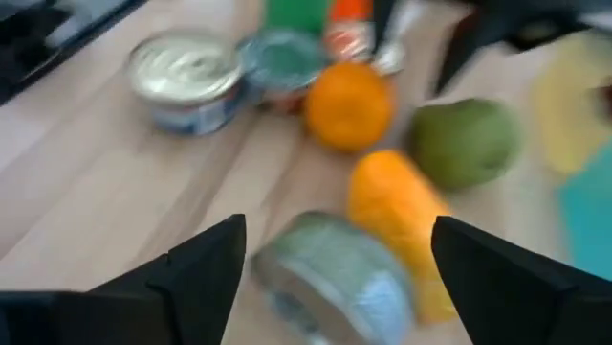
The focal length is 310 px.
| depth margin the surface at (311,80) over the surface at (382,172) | 6.2 centimetres |
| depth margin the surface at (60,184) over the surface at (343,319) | 6.7 centimetres |
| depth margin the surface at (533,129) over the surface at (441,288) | 16.4 centimetres |
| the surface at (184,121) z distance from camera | 23.9 centimetres |
